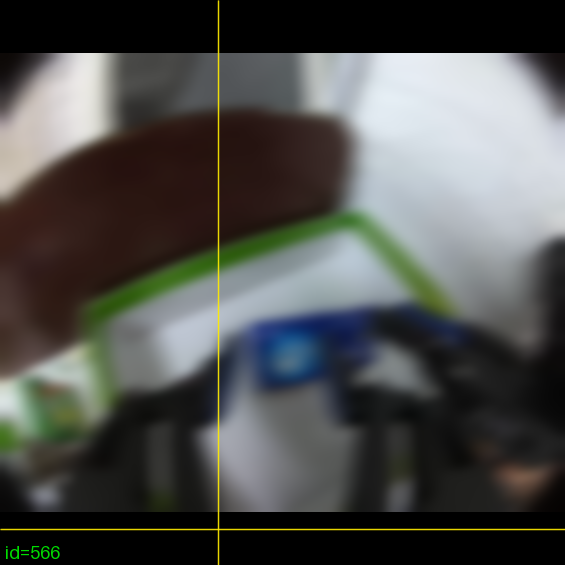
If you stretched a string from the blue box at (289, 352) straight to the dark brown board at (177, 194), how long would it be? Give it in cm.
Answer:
13.1
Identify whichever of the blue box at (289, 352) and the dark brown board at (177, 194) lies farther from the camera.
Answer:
blue box
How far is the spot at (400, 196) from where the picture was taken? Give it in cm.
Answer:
17.1
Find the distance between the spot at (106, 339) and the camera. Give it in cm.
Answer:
12.4
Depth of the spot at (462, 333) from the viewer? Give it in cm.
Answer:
10.5
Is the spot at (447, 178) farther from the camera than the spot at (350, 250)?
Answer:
no
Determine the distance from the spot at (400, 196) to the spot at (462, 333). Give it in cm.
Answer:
13.3
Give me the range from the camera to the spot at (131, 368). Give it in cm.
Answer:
15.0
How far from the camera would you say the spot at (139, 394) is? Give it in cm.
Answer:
6.5
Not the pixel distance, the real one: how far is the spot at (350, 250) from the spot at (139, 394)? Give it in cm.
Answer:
25.2
